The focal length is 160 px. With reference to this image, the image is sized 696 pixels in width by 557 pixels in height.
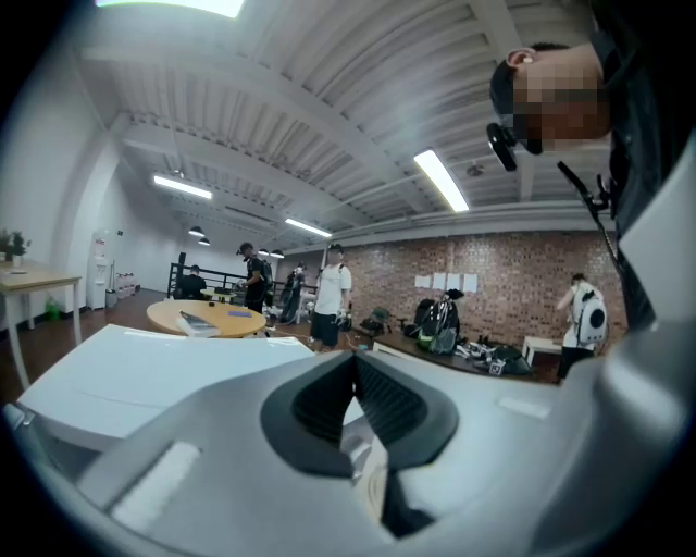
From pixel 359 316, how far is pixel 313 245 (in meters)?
2.479

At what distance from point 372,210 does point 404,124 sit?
2164mm

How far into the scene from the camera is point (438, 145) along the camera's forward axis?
58.88 inches

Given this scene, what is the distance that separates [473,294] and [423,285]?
2.919 feet

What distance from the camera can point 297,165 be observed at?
229.0cm

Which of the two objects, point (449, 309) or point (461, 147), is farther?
point (461, 147)

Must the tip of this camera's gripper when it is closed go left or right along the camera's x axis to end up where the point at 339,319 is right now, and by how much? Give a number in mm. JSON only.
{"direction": "left", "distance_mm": 99}

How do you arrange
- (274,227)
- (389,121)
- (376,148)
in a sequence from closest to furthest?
(389,121), (376,148), (274,227)

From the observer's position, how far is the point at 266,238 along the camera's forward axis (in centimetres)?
465.6

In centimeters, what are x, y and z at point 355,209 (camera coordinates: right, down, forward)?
(16.3, -136.6, 350.4)

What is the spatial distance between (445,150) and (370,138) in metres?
0.927

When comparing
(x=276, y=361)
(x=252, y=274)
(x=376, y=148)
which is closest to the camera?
(x=276, y=361)

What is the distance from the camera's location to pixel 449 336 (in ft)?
3.312

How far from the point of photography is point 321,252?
4.757m

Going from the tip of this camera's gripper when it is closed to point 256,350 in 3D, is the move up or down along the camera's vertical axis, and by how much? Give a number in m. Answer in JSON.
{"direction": "down", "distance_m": 0.104}

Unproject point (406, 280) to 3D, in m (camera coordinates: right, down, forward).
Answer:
(1.169, 0.187, 3.163)

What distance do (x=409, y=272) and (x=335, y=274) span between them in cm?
183.9

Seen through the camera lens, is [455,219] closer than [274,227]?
Yes

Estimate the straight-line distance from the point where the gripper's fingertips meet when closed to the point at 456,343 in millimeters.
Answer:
1460

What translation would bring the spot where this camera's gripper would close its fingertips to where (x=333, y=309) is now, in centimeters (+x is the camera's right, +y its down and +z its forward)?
(-17.3, 39.1, 173.0)

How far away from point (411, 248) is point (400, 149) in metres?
1.928

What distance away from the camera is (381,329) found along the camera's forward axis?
3125mm

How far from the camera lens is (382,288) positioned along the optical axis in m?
3.532

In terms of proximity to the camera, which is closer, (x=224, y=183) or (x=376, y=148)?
(x=376, y=148)

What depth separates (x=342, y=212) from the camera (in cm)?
328.9

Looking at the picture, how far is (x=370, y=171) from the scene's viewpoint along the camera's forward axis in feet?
7.418

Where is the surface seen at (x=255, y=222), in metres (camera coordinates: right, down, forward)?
(-2.490, -1.300, 3.966)
